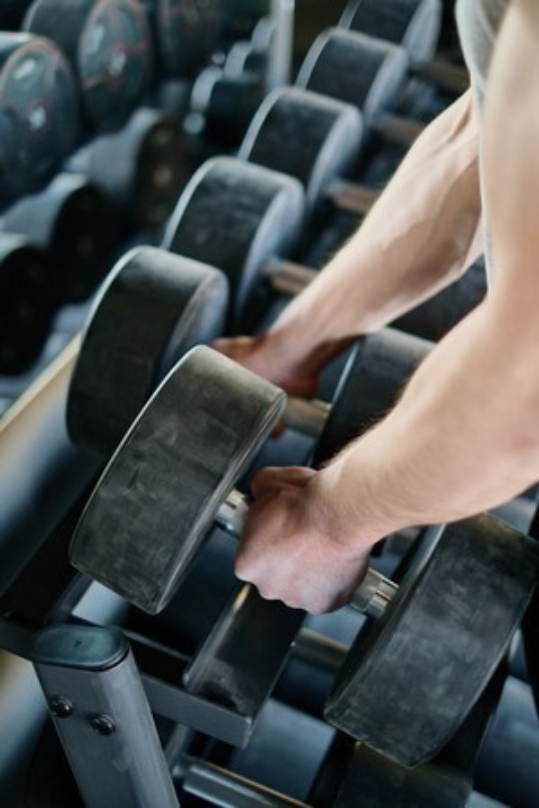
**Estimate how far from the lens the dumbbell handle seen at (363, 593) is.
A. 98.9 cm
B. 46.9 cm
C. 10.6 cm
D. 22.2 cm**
A

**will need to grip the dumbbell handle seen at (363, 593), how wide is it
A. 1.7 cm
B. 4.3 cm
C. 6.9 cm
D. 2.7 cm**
D

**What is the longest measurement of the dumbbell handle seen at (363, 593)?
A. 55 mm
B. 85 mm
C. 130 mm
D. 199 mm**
C

